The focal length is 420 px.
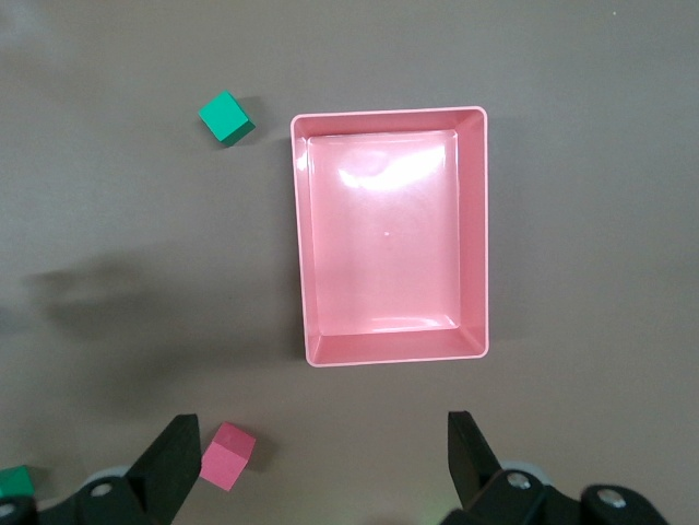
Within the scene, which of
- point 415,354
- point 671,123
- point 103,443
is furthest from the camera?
point 103,443

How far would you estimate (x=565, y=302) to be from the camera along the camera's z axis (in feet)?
2.135

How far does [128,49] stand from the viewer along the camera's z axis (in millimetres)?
588

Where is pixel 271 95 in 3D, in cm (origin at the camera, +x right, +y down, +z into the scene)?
(-11.5, -24.0, 60.0)

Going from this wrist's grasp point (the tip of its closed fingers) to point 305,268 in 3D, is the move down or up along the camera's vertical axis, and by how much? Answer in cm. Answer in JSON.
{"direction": "up", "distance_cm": 5.4}

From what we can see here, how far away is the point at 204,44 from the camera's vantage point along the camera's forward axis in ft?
1.931

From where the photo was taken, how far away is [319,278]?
2.105 feet

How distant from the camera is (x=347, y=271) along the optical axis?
640mm

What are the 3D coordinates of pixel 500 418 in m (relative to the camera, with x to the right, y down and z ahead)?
(0.240, 0.249, 0.679)

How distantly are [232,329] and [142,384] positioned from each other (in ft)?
0.562

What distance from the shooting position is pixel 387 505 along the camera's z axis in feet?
2.302

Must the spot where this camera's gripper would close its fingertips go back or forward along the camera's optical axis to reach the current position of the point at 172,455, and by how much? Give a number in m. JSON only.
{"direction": "back", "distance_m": 0.038}

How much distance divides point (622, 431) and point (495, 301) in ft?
1.023

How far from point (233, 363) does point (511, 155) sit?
526mm

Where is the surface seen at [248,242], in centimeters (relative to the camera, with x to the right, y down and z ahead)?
(-15.5, -3.3, 63.2)

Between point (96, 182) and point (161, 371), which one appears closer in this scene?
point (96, 182)

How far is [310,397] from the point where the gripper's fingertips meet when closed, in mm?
532

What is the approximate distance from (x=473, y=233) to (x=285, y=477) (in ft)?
1.616

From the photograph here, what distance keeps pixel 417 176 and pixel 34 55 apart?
22.33 inches

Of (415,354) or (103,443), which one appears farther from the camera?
(103,443)

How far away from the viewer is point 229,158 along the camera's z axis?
0.613 m

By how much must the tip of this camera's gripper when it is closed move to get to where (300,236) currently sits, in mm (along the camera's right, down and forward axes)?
(-55, -95, 385)

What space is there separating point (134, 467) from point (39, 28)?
0.712 metres

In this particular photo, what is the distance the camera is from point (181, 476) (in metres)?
0.133

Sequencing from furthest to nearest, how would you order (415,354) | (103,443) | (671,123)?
(103,443) → (671,123) → (415,354)

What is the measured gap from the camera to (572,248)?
638 millimetres

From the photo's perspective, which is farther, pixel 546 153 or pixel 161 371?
pixel 161 371
